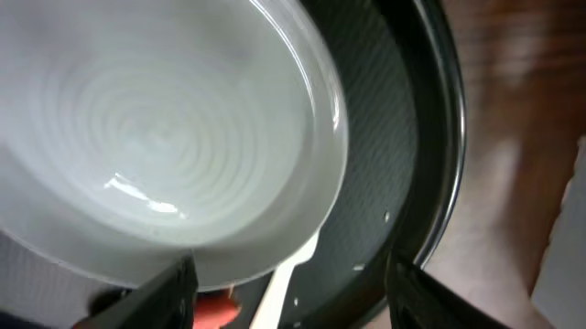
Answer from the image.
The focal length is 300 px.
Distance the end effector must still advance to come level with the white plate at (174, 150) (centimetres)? 7.6cm
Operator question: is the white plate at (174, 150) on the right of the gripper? no
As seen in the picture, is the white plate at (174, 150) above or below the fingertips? above
